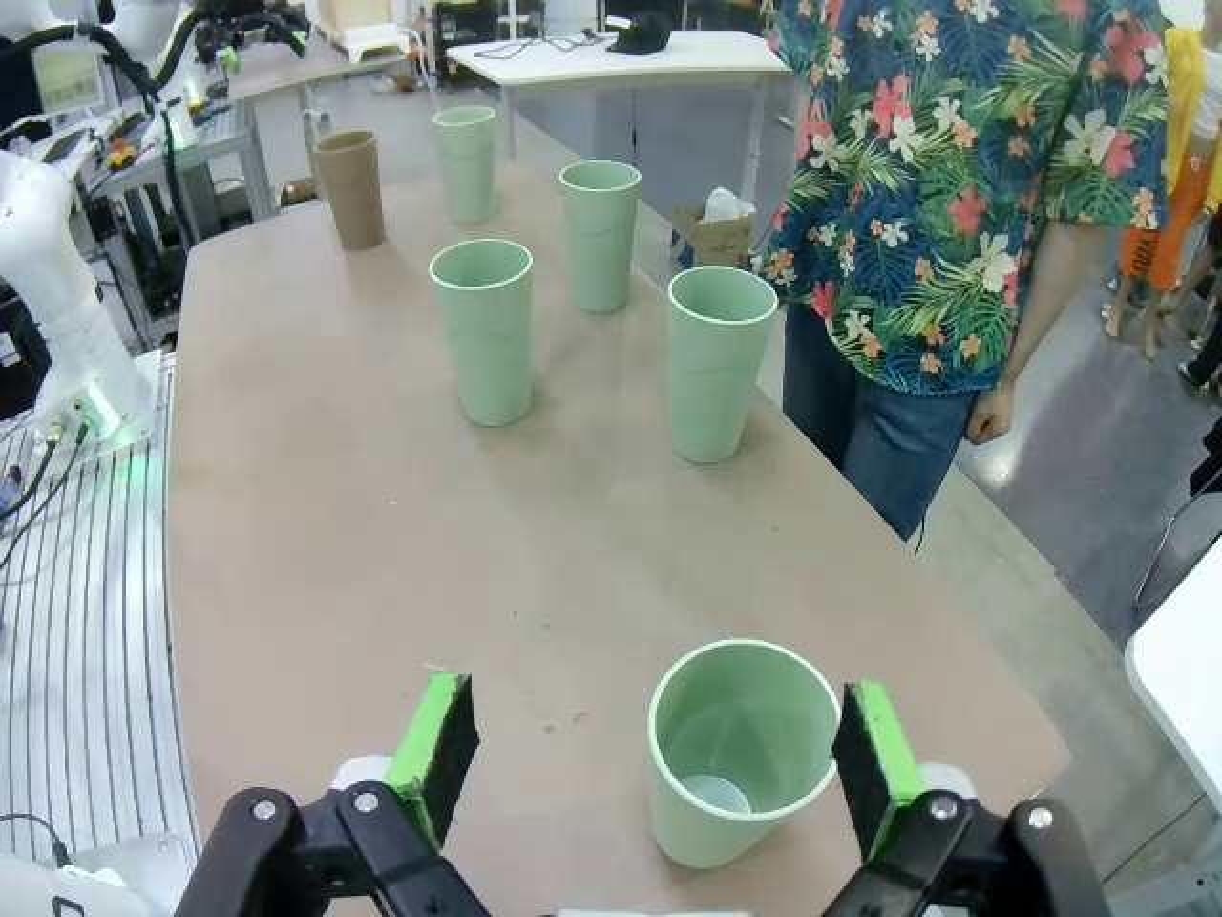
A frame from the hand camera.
Estimate the distance from the camera to the tan cup @ (346,153). Answer in a sentence.
Answer:
The distance from the camera to the tan cup @ (346,153) is 79.3 cm.
how wide the mint cup @ (493,344) is? Answer in a sentence.
Answer:
The mint cup @ (493,344) measures 7.6 cm across.
How long is the mint cup @ (493,344) in actual size? Answer in a sentence.
Answer:
Taking its longest dimension, the mint cup @ (493,344) measures about 17.6 cm.
Estimate, in the real 3D scene, the distance from the tan cup @ (346,153) to the mint cup @ (493,344). Answer in a sentence.
Answer:
The 3D distance between the tan cup @ (346,153) and the mint cup @ (493,344) comes to 45.9 cm.
